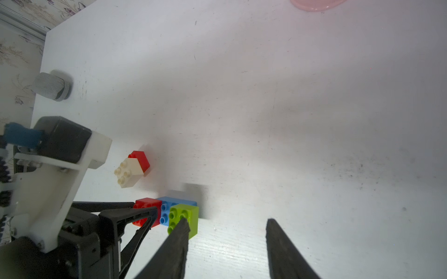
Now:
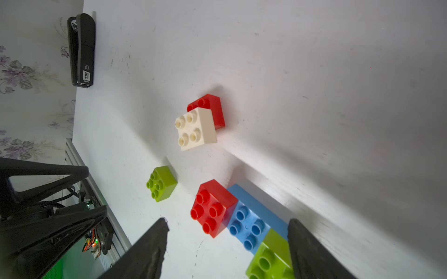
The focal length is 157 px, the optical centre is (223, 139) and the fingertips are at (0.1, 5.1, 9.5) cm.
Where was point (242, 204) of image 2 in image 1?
[164, 201]
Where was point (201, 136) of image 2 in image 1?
[128, 176]
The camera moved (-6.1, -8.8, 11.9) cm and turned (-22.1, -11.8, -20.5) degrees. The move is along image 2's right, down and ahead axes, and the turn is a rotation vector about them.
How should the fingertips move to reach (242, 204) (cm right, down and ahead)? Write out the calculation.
Match in image 1: (164, 201)
Lens distortion: small
Corrected for the turn = (164, 201) rotated by (22.1, 11.8, 20.5) degrees = (195, 121)
Shift in y = 121 - 204 = -83 px
Pixels from centre = 121 - 139 = -18 px
Depth = (focal length * move down - pixels from centre * move ahead) / shift = (157 * (-8.8) - (-18) * 11.9) / (-83) = (-1381.6 - (-214.2)) / (-83) = -1167.4 / (-83) = 14.1 cm
Right of the camera ≈ 1.7 cm
Down from the camera ≈ 5.5 cm
From the fingertips = (right, down, depth) - fingertips = (1.7, 5.5, 14.1) - (0.1, 5.1, 9.5) = (1.6, 0.4, 4.6) cm
If I closed now, would that point be between the fingertips? no
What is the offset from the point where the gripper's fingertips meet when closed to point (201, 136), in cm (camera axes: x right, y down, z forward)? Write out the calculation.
Match in image 1: (128, 176)
Lens distortion: small, but non-square pixels can throw off triangulation
Estimated depth ≈ 13.6 cm
Right of the camera = (x - centre x) * depth / focal length = (201 - 223) * 13.6 / 157 = -1.9 cm
Down from the camera = (y - centre y) * depth / focal length = (136 - 139) * 13.6 / 157 = -0.3 cm
From the fingertips = (right, down, depth) - fingertips = (-1.9, -0.3, 13.6) - (0.1, 5.1, 9.5) = (-2.0, -5.4, 4.1) cm
If I closed now, would that point be between the fingertips? no
